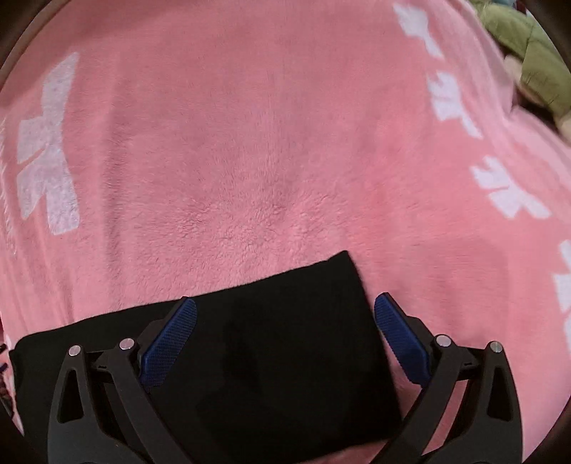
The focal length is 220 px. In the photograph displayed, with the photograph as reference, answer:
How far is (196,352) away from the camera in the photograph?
13.0 centimetres

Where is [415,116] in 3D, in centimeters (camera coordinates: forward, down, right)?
(17.7, -12.1, 14.0)

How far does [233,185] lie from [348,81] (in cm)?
15.5

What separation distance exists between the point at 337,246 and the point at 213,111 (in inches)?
6.12

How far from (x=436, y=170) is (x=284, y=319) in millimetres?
177

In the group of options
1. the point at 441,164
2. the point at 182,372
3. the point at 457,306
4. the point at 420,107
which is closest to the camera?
the point at 457,306

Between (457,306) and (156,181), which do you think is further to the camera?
(156,181)

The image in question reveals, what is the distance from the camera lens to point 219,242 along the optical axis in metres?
0.160

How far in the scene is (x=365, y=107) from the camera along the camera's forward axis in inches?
6.94

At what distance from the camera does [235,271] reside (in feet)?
0.484

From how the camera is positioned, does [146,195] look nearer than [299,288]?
No

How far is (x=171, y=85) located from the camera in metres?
0.162

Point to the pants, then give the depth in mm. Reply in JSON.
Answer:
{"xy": [286, 339], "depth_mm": 128}

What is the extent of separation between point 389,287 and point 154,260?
0.585 ft

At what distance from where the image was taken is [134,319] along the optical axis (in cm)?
14.5

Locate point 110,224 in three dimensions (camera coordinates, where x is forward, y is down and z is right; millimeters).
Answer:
(173, -8, -176)

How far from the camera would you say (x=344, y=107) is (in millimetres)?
175

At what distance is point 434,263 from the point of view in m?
0.113
